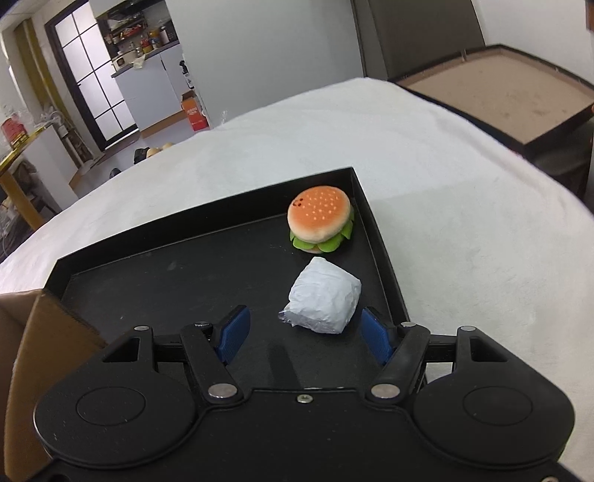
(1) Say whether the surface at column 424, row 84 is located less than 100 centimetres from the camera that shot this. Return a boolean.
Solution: True
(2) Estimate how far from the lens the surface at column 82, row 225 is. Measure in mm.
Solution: About 390 millimetres.
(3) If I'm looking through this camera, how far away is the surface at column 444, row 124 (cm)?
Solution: About 29.1 centimetres.
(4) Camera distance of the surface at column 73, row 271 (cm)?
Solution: About 27.7 centimetres.
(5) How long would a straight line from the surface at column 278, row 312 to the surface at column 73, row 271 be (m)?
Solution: About 0.309 metres.
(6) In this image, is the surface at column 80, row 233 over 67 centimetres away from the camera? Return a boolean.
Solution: False
